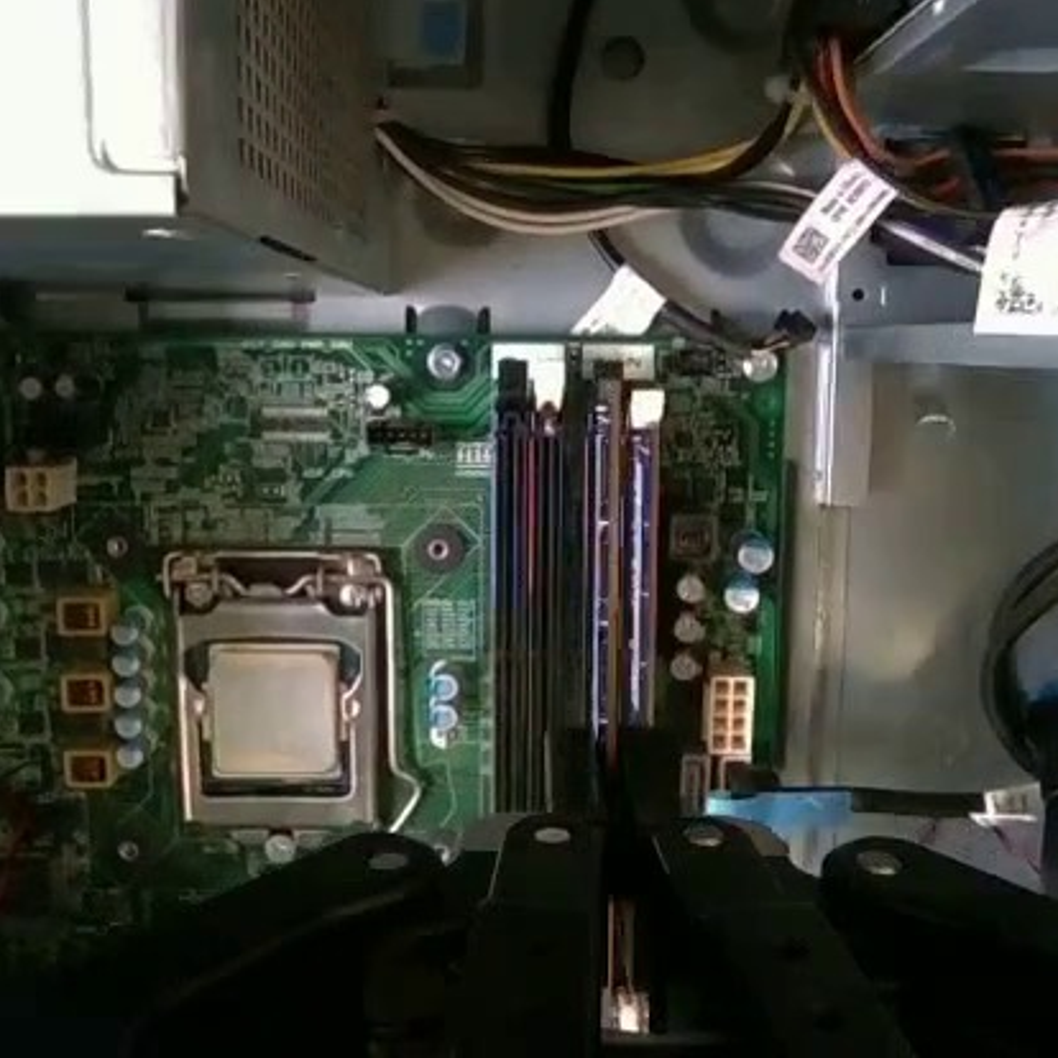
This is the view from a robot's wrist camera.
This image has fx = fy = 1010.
Is the square silver processor located at x=274, y=688's width bigger than 6 cm? no
Estimate the distance from the camera to the motherboard located at x=103, y=622. Give it in cm. Answer in a sentence. I'd say 22.9 cm.
